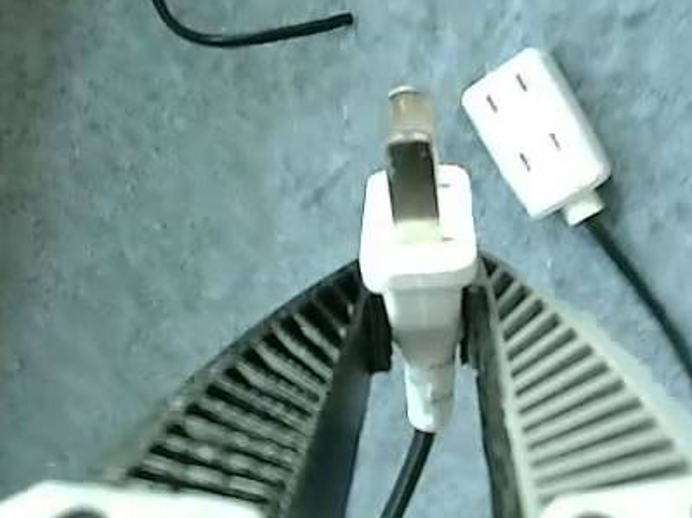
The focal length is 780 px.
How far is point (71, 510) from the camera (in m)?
0.072
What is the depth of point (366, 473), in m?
0.300
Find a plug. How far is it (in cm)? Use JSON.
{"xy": [526, 116], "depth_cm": 25.1}
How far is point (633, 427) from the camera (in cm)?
8.5
